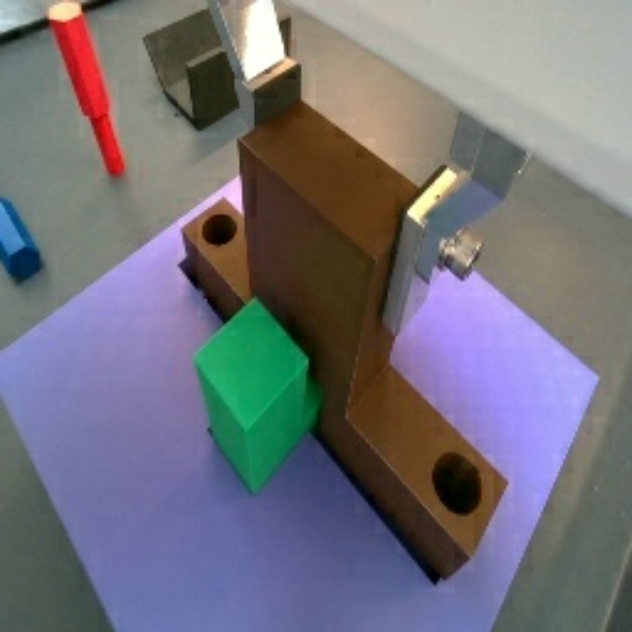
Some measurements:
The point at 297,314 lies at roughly 16.4 centimetres from the camera.
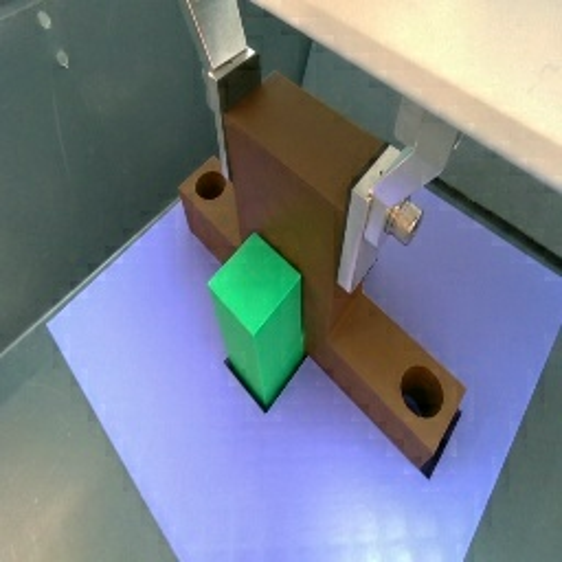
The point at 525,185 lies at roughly 27.8 centimetres from the camera.
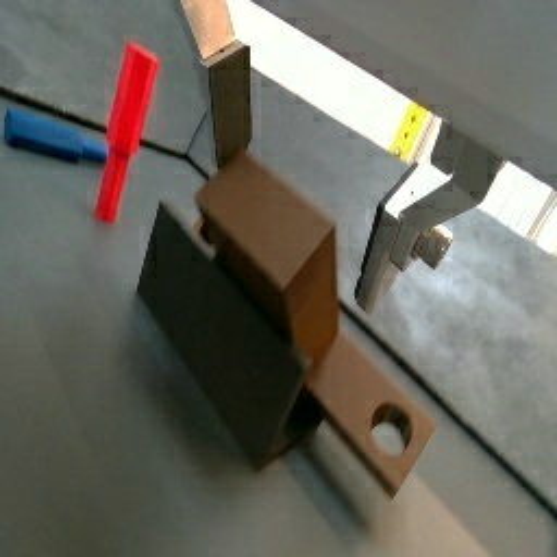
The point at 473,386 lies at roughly 32.5 centimetres from the camera.
